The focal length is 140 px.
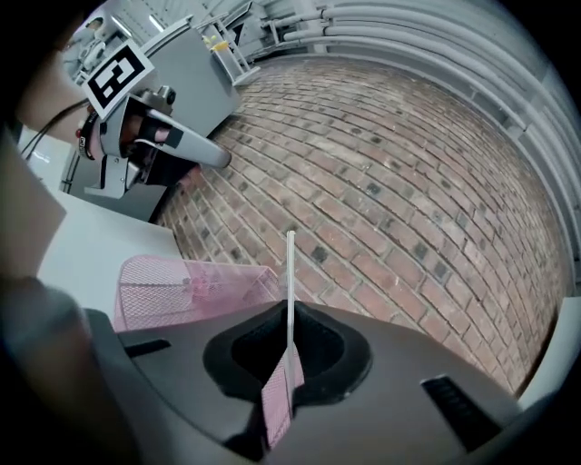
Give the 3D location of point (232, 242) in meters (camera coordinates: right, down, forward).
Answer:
(-0.200, 0.036, 0.435)

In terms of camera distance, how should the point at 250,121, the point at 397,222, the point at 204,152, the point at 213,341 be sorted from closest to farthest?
1. the point at 213,341
2. the point at 204,152
3. the point at 397,222
4. the point at 250,121

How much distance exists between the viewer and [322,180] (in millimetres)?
388

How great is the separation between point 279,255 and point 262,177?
0.918 ft

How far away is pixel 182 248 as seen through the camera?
0.52 metres

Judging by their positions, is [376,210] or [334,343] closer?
[334,343]

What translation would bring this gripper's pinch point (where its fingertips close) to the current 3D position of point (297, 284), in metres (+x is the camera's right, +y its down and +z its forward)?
(0.019, 0.084, 0.237)

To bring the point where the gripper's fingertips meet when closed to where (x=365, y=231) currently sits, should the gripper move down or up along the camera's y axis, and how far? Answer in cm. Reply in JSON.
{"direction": "up", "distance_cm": 5.6}

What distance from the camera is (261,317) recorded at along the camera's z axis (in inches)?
2.82

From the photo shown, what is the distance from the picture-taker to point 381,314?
0.27 meters

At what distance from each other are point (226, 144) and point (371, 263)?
79.8 cm

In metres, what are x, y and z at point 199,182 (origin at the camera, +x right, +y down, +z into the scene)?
(-0.466, -0.251, 0.583)

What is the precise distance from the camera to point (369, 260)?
12.03 inches

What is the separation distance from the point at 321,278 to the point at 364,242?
0.456 ft

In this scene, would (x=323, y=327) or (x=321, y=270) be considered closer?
(x=323, y=327)

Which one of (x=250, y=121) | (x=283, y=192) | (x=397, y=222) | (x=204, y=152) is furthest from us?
(x=250, y=121)

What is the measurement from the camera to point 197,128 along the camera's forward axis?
50.0 cm

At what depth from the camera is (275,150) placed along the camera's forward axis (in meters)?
0.47

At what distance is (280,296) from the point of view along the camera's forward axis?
0.34 m

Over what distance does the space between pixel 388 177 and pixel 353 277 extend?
0.30 m

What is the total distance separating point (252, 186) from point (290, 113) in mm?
412

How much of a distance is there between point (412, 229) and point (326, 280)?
261mm

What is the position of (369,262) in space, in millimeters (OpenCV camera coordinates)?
(188, 75, 304)

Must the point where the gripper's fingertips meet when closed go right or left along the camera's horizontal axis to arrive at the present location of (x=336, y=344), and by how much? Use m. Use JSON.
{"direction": "right", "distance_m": 0.028}

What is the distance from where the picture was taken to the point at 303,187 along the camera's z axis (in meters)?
0.40

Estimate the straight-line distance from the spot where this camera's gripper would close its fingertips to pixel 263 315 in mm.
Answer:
34
